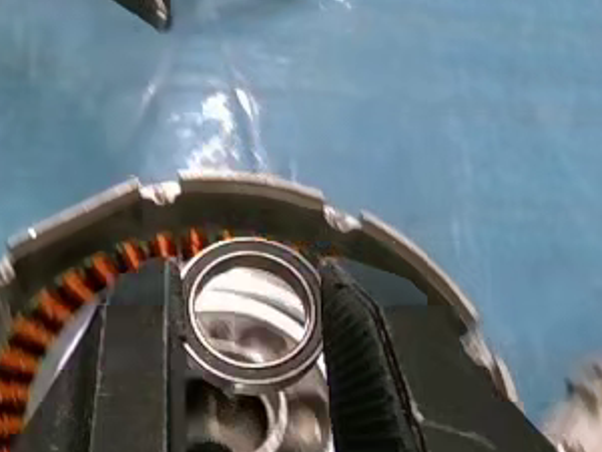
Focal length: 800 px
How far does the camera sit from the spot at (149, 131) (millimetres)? 212mm
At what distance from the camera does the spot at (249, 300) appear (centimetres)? 12.3cm
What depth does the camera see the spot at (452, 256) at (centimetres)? 19.8cm
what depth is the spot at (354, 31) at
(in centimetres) 25.3cm
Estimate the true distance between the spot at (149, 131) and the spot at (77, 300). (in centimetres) 8.3cm
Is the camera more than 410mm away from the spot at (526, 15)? No
